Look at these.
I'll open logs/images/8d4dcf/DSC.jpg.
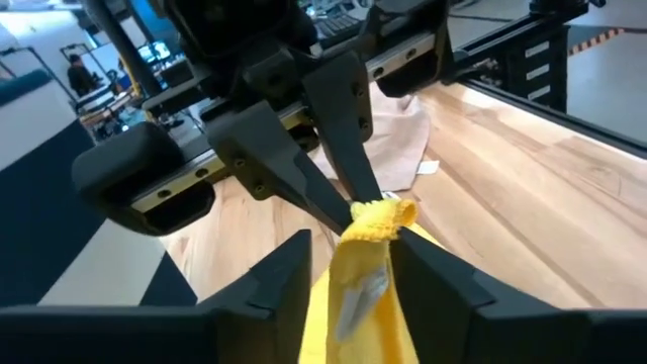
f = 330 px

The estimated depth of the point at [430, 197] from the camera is 36.6 cm.
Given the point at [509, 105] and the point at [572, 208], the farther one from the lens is the point at [509, 105].
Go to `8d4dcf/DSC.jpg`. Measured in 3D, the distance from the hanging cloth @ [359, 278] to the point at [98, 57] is 500.2 cm.
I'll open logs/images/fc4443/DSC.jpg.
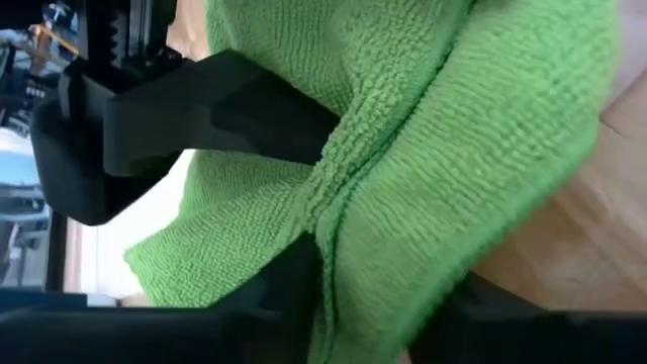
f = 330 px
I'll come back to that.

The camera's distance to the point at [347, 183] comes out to 9.2 cm.
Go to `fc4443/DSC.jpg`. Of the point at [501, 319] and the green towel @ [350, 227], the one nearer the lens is the point at [501, 319].
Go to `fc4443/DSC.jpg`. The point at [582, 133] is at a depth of 7.0 cm.
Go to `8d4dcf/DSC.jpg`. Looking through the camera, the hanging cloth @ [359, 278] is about 10.9 cm away.
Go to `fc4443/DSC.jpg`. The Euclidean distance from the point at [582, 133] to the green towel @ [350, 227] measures 5.6 cm.
